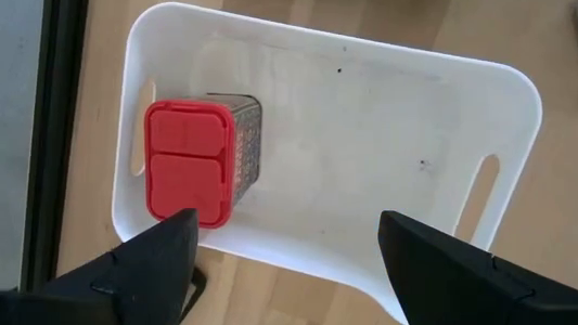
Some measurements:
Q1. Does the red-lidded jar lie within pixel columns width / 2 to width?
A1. no

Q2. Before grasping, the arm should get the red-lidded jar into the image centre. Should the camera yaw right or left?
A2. left

